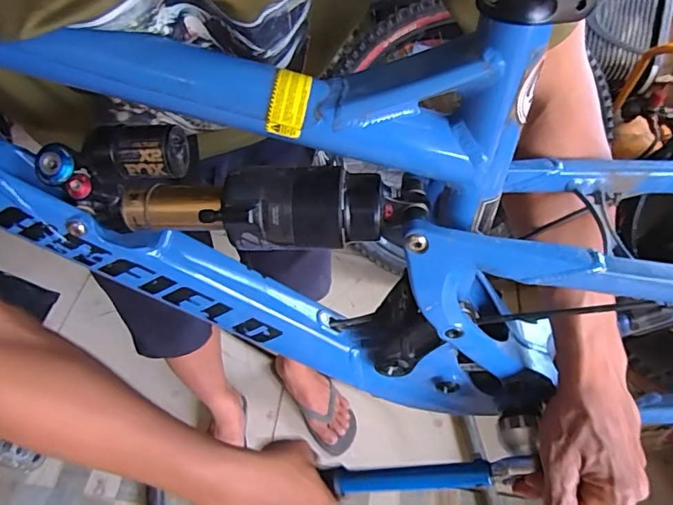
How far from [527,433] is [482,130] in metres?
0.302

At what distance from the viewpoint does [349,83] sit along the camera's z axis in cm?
27.0

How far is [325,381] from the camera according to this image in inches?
45.87

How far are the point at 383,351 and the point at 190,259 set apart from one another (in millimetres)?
179

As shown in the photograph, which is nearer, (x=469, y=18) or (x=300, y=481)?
(x=469, y=18)

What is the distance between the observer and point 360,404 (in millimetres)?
1155

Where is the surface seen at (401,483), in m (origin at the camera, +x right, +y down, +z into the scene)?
(0.062, 0.219, 0.466)

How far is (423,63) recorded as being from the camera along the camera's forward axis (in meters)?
0.256

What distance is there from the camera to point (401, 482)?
0.466 m

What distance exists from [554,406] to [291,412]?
2.785 feet

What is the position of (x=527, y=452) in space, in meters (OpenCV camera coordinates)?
(0.170, 0.178, 0.437)

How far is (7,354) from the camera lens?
0.334 metres

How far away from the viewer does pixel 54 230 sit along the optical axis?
0.338 m

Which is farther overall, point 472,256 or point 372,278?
point 372,278

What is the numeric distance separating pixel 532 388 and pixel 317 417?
0.758 m

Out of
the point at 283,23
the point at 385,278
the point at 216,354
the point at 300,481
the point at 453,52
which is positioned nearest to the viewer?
the point at 453,52

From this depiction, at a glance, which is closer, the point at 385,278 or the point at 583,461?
the point at 583,461

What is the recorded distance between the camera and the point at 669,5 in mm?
1111

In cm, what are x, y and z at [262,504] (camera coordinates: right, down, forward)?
(-6.1, 20.9, 40.7)

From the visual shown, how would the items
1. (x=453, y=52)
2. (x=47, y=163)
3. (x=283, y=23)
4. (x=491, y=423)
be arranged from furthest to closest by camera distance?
(x=491, y=423) → (x=47, y=163) → (x=283, y=23) → (x=453, y=52)

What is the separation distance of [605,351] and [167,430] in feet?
1.123

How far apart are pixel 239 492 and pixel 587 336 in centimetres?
29.7

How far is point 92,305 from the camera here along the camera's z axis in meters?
1.313
